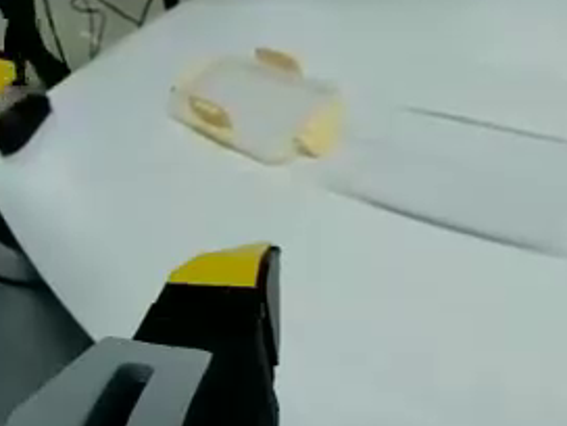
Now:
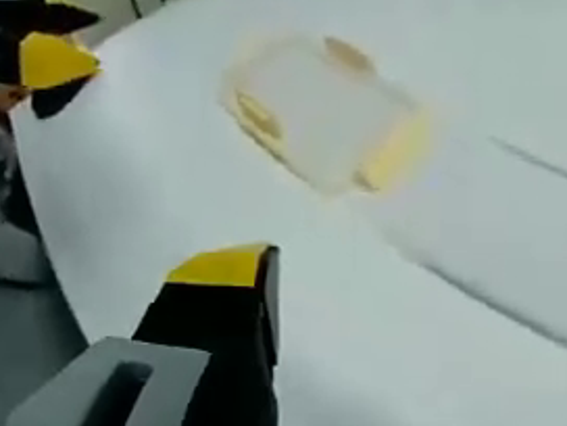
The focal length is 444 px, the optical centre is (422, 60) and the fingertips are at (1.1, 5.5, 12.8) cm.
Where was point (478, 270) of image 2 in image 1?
[423, 204]
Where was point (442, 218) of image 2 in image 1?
[377, 167]
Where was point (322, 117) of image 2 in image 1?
[262, 110]
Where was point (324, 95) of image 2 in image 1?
[262, 93]
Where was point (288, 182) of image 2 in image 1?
[239, 161]
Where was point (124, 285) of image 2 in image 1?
[110, 274]
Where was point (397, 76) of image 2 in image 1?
[324, 76]
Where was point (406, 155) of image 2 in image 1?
[341, 128]
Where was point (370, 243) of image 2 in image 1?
[317, 194]
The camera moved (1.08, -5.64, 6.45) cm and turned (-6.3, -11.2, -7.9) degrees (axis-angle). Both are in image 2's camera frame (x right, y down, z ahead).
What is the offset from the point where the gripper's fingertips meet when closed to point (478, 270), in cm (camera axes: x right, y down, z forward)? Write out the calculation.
In image 1: (423, 204)
Lens distortion: too large to triangulate
Depth ≈ 23.7 cm
Right of the camera ≈ 3.3 cm
Down from the camera ≈ 12.3 cm
From the fingertips = (right, down, depth) − fingertips = (3.3, 12.3, 23.7) − (1.1, 5.5, 12.8) = (2.2, 6.8, 10.9) cm
Between the fingers? no
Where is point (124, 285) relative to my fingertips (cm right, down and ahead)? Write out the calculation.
In image 1: (110, 274)
Lens distortion: too large to triangulate
Depth ≈ 21.8 cm
Right of the camera ≈ -19.9 cm
Down from the camera ≈ 15.0 cm
From the fingertips = (right, down, depth) − fingertips = (-19.9, 15.0, 21.8) − (1.1, 5.5, 12.8) = (-21.0, 9.5, 9.0) cm
Between the fingers? no
